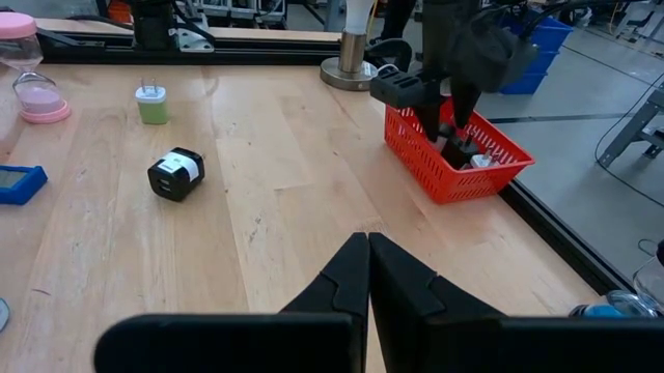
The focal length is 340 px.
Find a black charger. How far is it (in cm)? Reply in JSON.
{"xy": [176, 174], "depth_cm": 29.1}
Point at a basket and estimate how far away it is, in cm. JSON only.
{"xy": [450, 184], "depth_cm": 33.1}
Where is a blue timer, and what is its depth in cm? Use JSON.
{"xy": [22, 179], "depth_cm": 27.8}
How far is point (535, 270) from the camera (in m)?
0.31
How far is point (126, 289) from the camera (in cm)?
23.7
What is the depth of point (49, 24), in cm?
52.7
